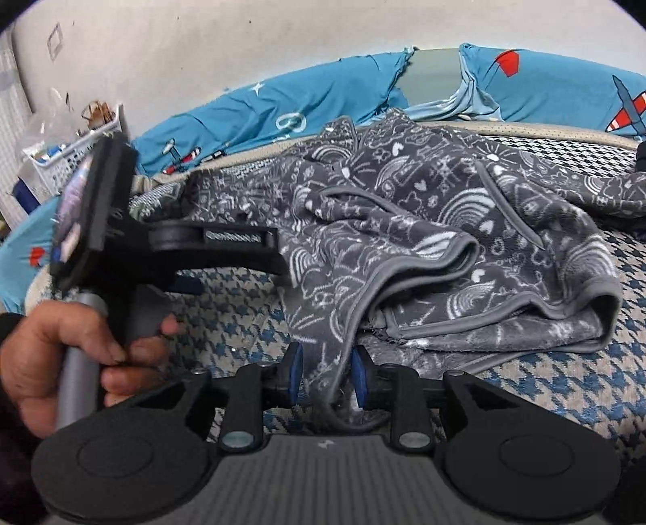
lens-to-spot at (454, 151) distance	24.4 cm
lens-to-spot at (443, 317) distance	18.2 cm
lens-to-spot at (200, 257) distance	17.7 cm
lens-to-spot at (411, 185) distance	27.0 cm
lens-to-spot at (244, 95) distance	60.3 cm
lens-to-spot at (520, 98) distance	40.2 cm
depth to the spot at (134, 440)	4.9 cm
